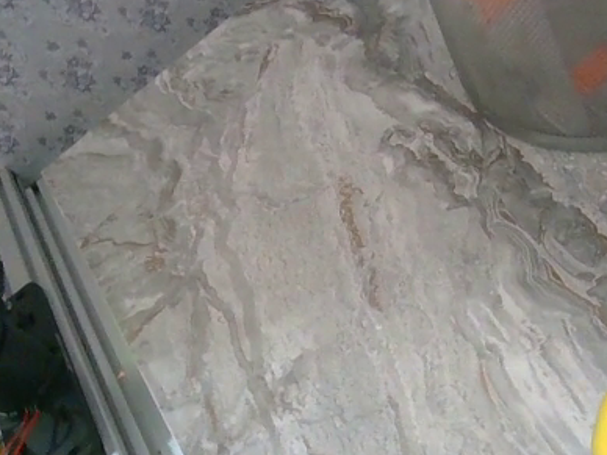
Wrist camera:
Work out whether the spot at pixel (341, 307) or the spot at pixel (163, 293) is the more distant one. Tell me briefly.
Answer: the spot at pixel (163, 293)
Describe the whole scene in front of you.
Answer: A grey and beige marble-patterned surface fills most of the view, with brownish veins running through it. A mesh-like container with orange patches stands at the upper right, and floral-patterned material covers the upper left corner. Metal rails and a dark object are at the lower left, and a bit of something yellow shows at the right edge.
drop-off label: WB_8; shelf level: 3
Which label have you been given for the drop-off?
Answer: The drop-off label is WB_8.
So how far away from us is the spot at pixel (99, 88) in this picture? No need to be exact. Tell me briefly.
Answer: About 726 millimeters from the camera.
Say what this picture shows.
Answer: It shows a mostly bare marble-patterned surface with a mesh-like container, metal rails and a floral-patterned area around its edges.
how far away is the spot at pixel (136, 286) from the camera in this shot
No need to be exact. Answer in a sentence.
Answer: Its depth is about 523 millimeters.
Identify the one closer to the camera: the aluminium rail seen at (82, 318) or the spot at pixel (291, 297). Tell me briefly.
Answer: Closer: the spot at pixel (291, 297)
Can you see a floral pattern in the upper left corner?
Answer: Yes, there is a floral pattern in the upper left corner.
